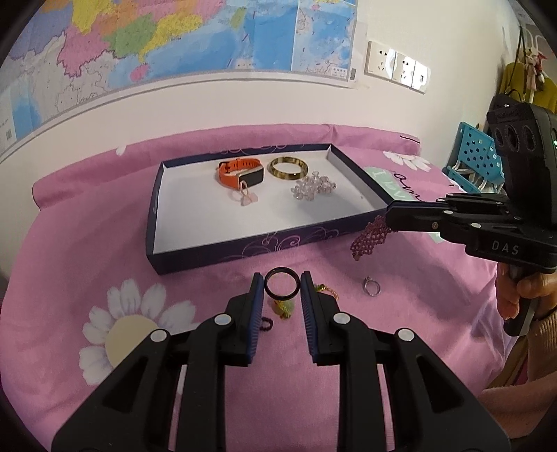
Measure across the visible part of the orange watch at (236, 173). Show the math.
True size ≈ 6.4 cm
Opposite edges: (218, 178), (263, 168)
Size in the image = √((263 - 218)² + (178 - 168)²) = 46 px
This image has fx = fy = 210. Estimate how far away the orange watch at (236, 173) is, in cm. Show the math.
Depth = focal length × true size / size in the image = 210 × 6.4 / 46 = 29.2 cm
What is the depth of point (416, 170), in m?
0.42
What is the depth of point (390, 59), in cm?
34.5
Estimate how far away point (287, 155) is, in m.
0.36
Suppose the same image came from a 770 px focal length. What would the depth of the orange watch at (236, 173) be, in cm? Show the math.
Depth = focal length × true size / size in the image = 770 × 6.4 / 46 = 107.1 cm
